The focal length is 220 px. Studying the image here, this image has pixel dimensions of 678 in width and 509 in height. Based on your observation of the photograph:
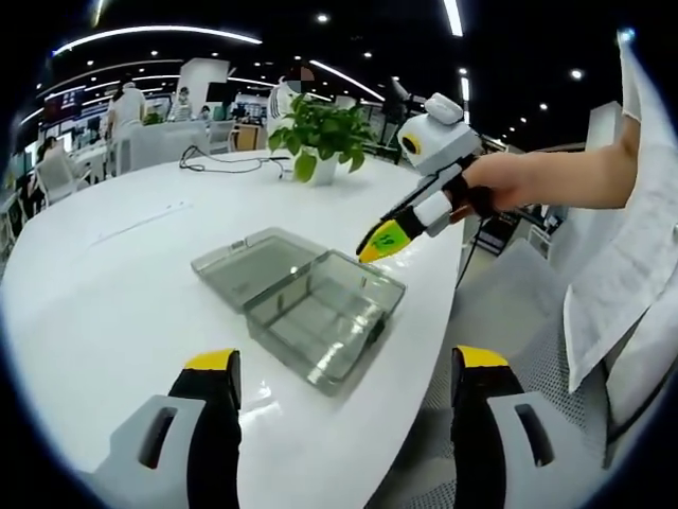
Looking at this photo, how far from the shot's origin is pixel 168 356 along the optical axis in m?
0.160

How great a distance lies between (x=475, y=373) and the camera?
0.243 ft

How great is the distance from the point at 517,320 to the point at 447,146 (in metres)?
0.213

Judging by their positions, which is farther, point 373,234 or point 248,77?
point 248,77

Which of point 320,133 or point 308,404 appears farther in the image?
point 320,133

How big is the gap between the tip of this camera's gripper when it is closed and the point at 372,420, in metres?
0.112

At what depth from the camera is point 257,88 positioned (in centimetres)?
414.9

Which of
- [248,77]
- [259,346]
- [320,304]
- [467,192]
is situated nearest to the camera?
[467,192]

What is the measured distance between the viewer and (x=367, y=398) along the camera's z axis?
186mm

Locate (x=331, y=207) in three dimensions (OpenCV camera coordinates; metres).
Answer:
(-0.032, -0.123, 0.585)

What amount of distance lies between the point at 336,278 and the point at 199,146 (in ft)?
3.713

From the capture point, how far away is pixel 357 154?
67.7 centimetres

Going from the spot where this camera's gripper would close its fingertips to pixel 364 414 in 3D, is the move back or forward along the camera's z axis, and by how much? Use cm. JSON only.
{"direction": "forward", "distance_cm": 5.5}

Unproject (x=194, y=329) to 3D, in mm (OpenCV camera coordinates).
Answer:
(-168, 85, 201)

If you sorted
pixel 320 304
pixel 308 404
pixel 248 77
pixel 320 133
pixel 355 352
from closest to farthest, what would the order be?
1. pixel 308 404
2. pixel 355 352
3. pixel 320 304
4. pixel 320 133
5. pixel 248 77

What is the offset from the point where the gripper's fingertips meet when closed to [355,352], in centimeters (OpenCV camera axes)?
(1.0, 5.1, 11.5)

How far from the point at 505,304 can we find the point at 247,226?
46.1cm

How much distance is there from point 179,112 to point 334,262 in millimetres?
4076

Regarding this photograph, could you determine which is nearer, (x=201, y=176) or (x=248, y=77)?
(x=201, y=176)

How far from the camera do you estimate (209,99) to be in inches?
97.61

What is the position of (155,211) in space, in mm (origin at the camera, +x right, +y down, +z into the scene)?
(-443, -99, 380)

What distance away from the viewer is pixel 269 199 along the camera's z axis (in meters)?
0.545

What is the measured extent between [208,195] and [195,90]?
419.4 cm

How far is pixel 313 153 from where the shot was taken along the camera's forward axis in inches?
25.34

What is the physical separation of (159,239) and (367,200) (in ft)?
1.926

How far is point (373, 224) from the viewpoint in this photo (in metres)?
0.547

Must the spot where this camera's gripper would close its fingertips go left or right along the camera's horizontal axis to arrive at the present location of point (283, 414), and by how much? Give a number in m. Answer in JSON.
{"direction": "left", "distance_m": 0.056}
